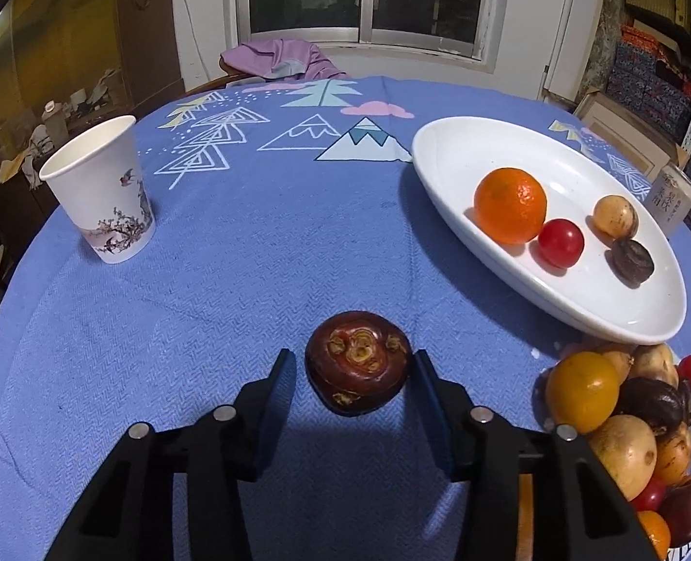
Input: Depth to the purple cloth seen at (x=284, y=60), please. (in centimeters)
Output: 76.2 cm
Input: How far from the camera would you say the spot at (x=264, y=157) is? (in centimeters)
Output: 24.3 cm
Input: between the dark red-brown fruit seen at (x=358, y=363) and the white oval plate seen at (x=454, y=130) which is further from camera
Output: The white oval plate
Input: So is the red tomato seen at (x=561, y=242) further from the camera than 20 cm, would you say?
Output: No
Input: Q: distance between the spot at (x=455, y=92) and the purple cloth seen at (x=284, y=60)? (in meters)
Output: 0.665 m
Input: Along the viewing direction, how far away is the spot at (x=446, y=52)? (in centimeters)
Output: 102.9 cm
